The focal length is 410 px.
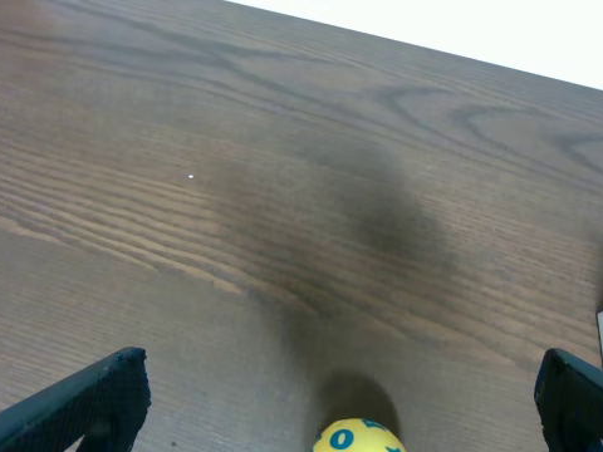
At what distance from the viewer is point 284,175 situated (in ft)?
1.26

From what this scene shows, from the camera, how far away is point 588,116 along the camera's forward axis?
1.406 feet

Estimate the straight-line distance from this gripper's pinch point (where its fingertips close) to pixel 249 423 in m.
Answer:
0.22

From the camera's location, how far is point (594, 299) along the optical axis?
0.33m

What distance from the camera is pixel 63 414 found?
71 mm

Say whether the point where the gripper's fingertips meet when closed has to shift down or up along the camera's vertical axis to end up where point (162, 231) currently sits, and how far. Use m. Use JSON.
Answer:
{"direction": "up", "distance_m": 0.029}

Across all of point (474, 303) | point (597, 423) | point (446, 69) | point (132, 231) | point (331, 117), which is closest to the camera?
point (597, 423)

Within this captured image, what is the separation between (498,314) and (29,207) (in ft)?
1.32

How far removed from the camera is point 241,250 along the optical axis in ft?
1.14

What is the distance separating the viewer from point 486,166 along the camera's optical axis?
39.4 cm

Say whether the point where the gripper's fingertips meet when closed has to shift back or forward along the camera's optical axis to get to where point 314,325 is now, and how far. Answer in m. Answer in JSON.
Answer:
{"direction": "forward", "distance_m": 0.224}

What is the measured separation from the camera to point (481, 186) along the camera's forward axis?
382 mm

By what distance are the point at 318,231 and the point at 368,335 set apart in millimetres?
98

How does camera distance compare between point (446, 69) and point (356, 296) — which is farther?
point (446, 69)

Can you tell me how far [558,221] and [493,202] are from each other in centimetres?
6.4

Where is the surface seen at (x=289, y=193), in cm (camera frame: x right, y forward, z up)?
(-1.0, 37.5, 2.9)

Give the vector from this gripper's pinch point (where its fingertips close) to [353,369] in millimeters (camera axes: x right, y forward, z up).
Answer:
(32, 208, -74)

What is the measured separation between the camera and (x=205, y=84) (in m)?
0.44

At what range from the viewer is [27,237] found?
350mm

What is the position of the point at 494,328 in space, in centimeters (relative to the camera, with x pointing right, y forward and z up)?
(15.7, 31.8, -8.3)

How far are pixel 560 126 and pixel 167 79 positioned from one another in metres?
0.42

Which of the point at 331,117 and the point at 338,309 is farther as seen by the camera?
the point at 331,117

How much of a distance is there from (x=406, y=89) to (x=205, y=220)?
0.848 feet

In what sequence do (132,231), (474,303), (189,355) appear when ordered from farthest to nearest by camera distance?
(132,231) > (474,303) > (189,355)

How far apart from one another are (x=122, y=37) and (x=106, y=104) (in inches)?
3.99

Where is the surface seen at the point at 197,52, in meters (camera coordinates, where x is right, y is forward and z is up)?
(-0.113, 0.460, 0.191)

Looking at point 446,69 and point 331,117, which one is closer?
point 331,117
